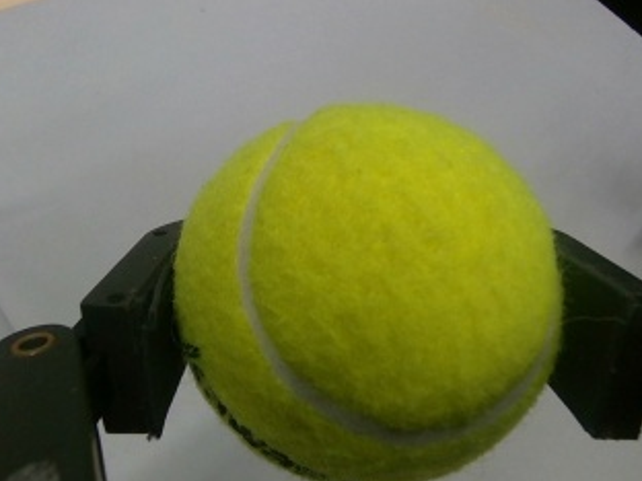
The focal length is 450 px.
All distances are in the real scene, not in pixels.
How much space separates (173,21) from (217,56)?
0.130 feet

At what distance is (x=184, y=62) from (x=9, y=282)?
0.167 meters

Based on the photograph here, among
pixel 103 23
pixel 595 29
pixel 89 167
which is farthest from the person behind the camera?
pixel 595 29

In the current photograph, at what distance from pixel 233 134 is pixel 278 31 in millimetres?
100

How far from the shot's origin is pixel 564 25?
0.421 m

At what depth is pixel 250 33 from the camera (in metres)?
0.310

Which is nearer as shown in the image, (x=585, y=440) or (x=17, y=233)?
(x=17, y=233)

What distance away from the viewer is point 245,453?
0.200m

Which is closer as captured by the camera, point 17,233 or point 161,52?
point 17,233

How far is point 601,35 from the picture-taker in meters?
0.430

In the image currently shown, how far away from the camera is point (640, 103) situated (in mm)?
401

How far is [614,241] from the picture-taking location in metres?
0.322

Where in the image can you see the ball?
(367, 294)

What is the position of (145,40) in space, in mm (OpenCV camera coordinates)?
(-114, -130, 284)

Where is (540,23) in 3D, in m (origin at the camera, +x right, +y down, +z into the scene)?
(0.199, -0.197, 0.411)

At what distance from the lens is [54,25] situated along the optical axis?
0.271 m

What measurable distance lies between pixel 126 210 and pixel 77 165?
0.126 feet

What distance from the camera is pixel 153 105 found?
26.5 centimetres
